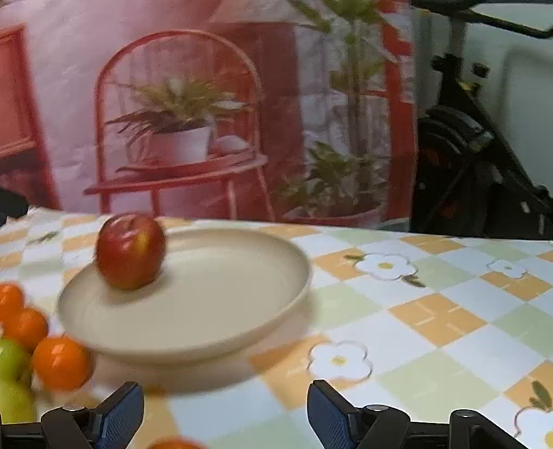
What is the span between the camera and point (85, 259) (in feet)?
1.348

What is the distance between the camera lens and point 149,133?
91.8cm

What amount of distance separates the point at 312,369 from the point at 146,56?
33.69 inches

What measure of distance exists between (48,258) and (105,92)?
562 mm

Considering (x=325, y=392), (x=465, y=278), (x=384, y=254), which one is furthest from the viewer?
(x=384, y=254)

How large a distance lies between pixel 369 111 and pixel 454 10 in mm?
402

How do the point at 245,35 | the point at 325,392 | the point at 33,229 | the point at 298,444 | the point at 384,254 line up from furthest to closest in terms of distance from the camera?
the point at 245,35 → the point at 33,229 → the point at 384,254 → the point at 298,444 → the point at 325,392

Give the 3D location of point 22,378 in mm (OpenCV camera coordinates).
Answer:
(-150, 87, 193)

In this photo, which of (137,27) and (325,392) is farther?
(137,27)

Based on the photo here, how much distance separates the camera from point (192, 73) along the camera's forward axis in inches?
36.09

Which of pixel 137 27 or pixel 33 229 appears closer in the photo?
pixel 33 229

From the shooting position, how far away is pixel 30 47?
73.6 centimetres

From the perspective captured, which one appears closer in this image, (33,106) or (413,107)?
(33,106)

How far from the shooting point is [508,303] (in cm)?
28.4

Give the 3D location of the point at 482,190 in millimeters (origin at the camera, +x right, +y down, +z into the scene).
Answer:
(623, -124, 1116)

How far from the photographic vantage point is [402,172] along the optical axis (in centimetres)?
124.2

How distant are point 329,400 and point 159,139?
910mm

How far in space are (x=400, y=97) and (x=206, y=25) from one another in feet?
1.984

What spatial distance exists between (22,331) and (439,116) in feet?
4.175

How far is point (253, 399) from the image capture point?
0.682 ft

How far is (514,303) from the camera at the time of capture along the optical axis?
0.930 feet

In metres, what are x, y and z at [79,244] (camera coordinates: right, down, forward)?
(-0.239, 0.019, 0.456)

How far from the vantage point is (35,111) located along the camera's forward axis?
784mm
